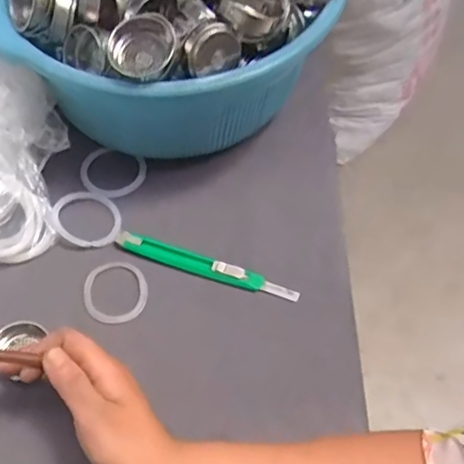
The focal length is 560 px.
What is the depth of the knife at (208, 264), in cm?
44.6
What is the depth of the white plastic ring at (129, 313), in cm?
44.2
